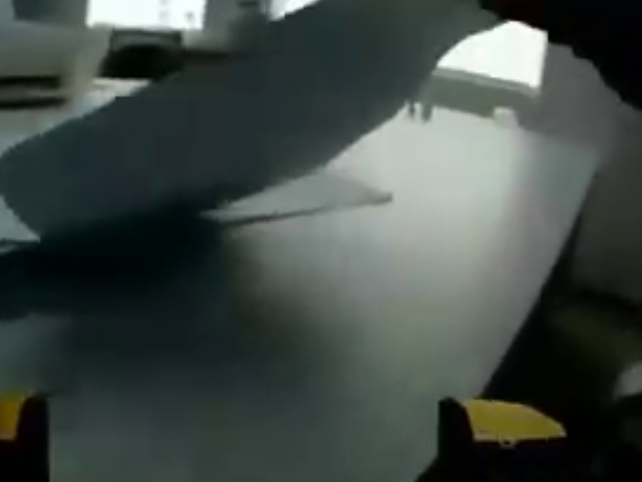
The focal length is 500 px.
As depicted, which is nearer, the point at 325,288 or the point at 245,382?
the point at 245,382

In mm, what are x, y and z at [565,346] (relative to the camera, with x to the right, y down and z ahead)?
(1035, 464, 1881)

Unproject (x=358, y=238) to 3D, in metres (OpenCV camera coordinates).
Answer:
(0.032, -0.002, 0.419)

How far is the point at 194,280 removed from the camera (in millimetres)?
294

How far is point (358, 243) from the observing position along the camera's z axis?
40.5cm

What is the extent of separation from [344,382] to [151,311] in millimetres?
108

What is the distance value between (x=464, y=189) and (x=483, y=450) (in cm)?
60.4

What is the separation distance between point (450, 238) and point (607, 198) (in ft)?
6.881

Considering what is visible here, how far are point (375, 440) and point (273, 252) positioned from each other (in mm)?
186

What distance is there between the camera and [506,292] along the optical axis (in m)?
0.359

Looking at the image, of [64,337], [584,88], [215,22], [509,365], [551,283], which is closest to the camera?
[64,337]

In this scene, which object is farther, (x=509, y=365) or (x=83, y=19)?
(x=83, y=19)

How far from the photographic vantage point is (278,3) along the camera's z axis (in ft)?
9.440

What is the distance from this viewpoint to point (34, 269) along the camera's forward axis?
0.855 feet

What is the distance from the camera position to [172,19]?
342.9 centimetres

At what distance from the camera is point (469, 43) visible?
2.314 m

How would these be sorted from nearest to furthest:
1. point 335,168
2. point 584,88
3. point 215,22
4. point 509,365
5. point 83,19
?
point 509,365 → point 335,168 → point 584,88 → point 215,22 → point 83,19

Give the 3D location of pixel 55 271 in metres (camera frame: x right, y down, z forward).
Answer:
(-0.155, 0.022, 0.264)

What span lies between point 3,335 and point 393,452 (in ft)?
0.599

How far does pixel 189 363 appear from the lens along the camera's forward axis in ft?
0.721

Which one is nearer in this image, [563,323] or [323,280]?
[323,280]

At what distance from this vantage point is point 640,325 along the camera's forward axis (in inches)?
82.77

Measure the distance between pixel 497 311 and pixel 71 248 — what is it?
287 millimetres
